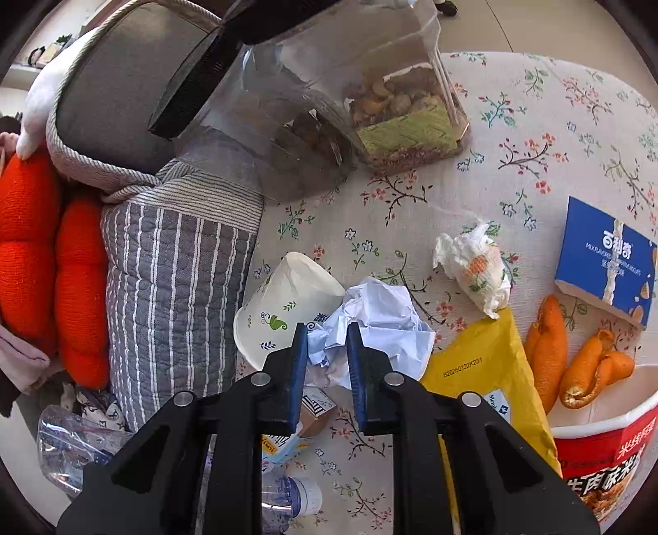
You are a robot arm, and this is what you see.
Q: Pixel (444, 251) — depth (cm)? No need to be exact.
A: I'd estimate 15 centimeters.
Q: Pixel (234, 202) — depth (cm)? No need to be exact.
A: I'd estimate 23 centimeters.
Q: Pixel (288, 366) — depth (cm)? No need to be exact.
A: I'd estimate 9 centimeters.
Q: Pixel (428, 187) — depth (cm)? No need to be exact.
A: I'd estimate 17 centimeters.
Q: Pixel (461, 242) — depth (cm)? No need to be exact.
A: I'd estimate 13 centimeters.
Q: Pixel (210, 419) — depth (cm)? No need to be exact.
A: I'd estimate 6 centimeters.
